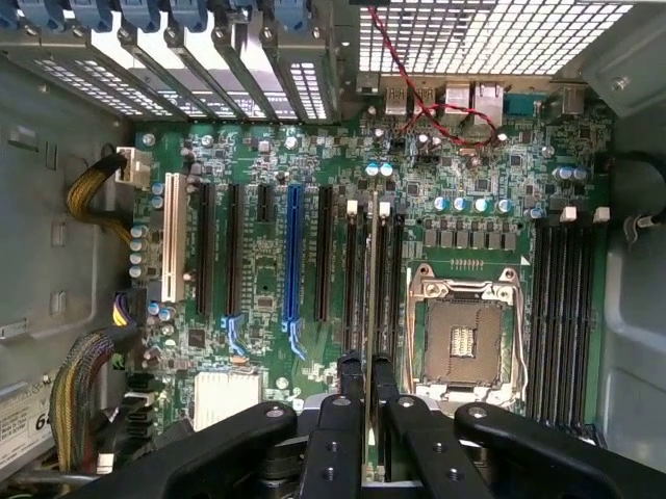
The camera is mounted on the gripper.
Q1. What is the distance between the CPU socket @ x=463, y=338 and the point at x=588, y=458, measured point to point?
Options: 194 mm | 422 mm
A1. 194 mm

Q2. Let me check the distance from the point at x=459, y=253 to the point at x=522, y=301.
Options: 53 mm | 14 mm | 22 mm | 34 mm
A2. 53 mm

Q3. depth of the point at x=496, y=120
Options: 104 mm | 240 mm | 158 mm
A3. 240 mm

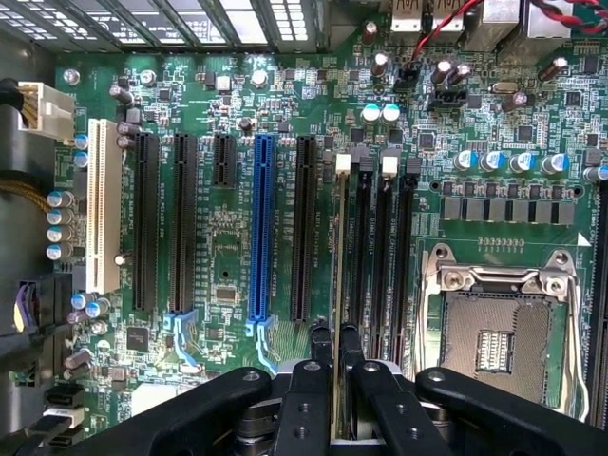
Q4. What is the distance between the white latch @ x=343, y=161 and the point at x=539, y=28, measured point to point?
Options: 141 mm | 60 mm | 92 mm | 39 mm
A4. 92 mm

Q5. Let me check the distance from the point at x=112, y=98 to the point at x=284, y=213.
Options: 172 mm | 67 mm | 108 mm
A5. 108 mm

Q6. depth of the white latch @ x=343, y=161
Options: 167 mm | 100 mm
A6. 167 mm

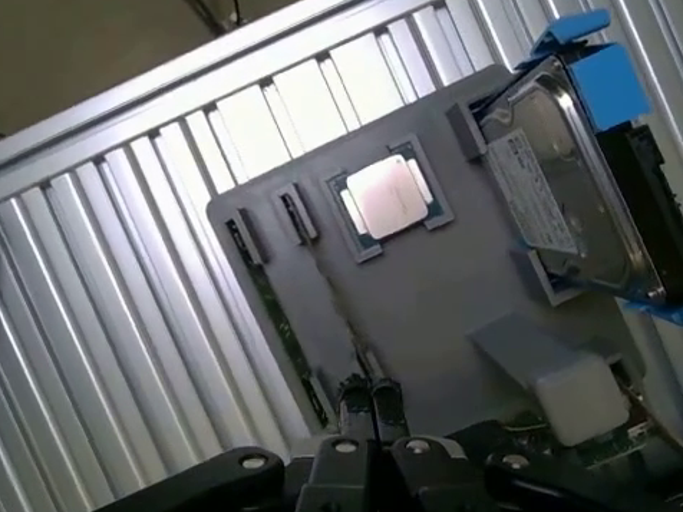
Q7. What is the distance between the point at x=208, y=332 and the point at x=639, y=297, measured point to point?
Options: 1407 mm | 441 mm | 788 mm | 247 mm
A7. 247 mm

Q8. Let me check the distance from the gray fixture tray @ x=439, y=321 to the ram @ x=283, y=321.
Options: 24 mm | 48 mm | 12 mm | 97 mm
A8. 97 mm

Q9. depth of the ram @ x=283, y=321
Options: 659 mm | 350 mm | 1239 mm | 186 mm
A9. 350 mm

